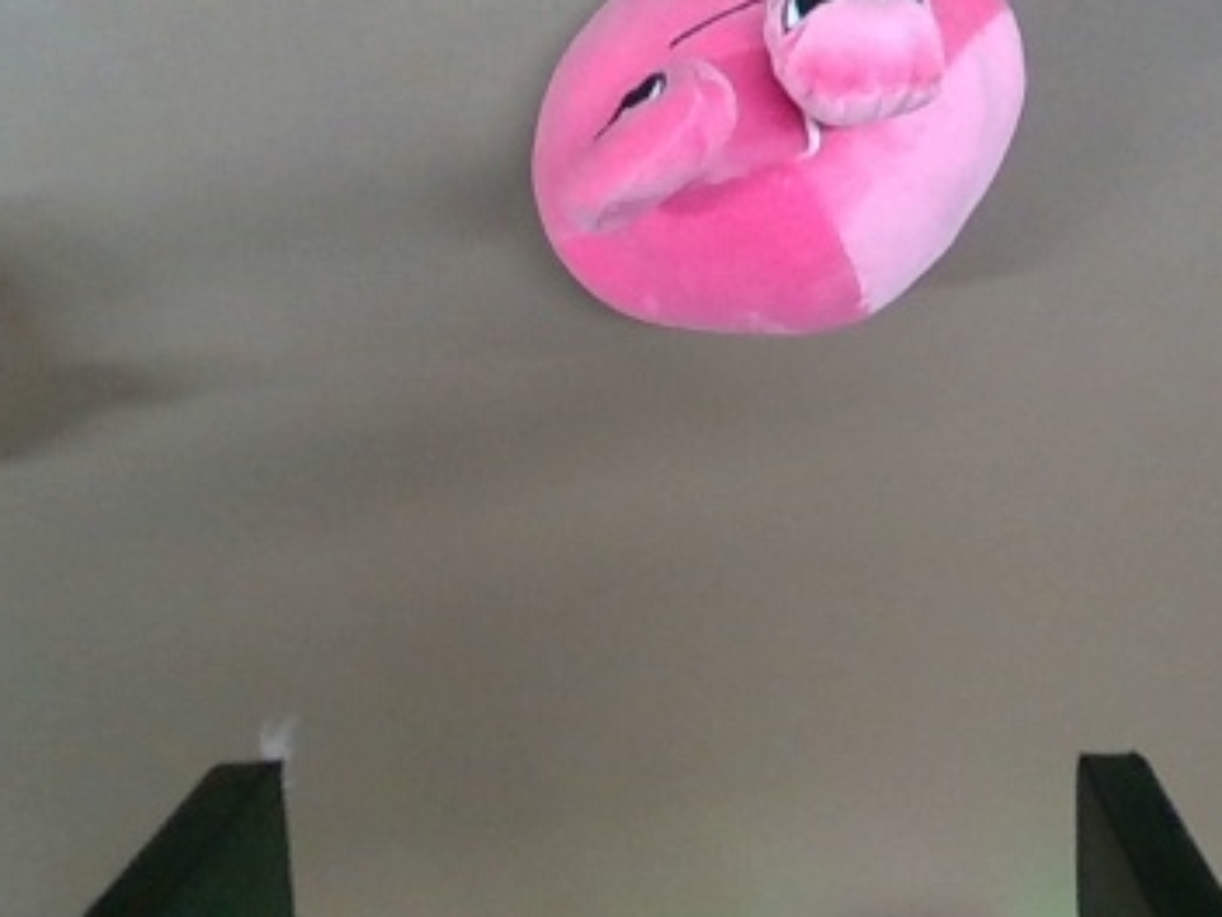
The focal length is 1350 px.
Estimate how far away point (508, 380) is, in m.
0.609
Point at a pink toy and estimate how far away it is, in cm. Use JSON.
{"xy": [782, 112], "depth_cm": 41.5}
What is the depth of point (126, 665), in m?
0.657
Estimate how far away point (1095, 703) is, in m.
0.644
